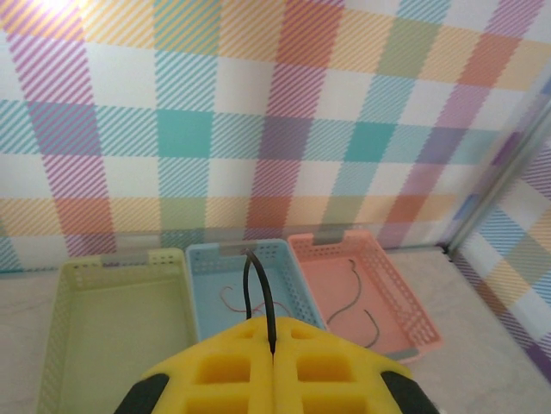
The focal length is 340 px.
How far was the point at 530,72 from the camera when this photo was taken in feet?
2.108

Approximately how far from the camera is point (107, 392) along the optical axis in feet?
1.670

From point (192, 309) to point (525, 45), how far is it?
74.2 centimetres

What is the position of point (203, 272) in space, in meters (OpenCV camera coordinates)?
(-0.138, 0.134, 0.698)

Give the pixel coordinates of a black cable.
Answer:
[269,297]

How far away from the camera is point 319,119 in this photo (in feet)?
1.968

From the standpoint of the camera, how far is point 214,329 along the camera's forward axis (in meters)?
0.617

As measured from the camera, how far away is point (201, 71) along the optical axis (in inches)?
19.60

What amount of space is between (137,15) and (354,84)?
34.5cm

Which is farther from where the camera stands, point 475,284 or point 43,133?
point 475,284

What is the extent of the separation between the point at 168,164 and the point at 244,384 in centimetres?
56.3

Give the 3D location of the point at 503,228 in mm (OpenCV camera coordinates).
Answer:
(570, 49, 820)

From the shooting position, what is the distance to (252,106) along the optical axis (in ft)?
1.817

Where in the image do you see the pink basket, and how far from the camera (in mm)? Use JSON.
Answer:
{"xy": [413, 315], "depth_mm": 656}

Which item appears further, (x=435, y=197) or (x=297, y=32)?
(x=435, y=197)

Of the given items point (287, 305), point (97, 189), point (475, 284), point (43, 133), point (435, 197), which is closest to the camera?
point (43, 133)

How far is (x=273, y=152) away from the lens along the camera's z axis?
24.46 inches

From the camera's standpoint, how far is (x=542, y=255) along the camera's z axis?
735 millimetres

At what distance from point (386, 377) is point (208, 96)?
0.521 m
